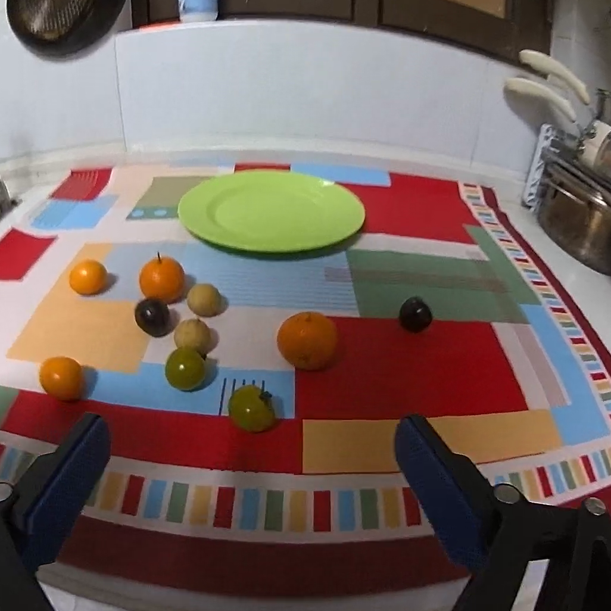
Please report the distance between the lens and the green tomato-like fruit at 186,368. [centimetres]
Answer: about 23.0 cm
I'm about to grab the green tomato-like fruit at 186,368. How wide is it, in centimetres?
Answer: about 2.7 cm
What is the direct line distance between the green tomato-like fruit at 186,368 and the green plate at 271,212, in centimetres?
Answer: about 26.4 cm
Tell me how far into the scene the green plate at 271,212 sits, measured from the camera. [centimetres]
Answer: about 43.3 cm
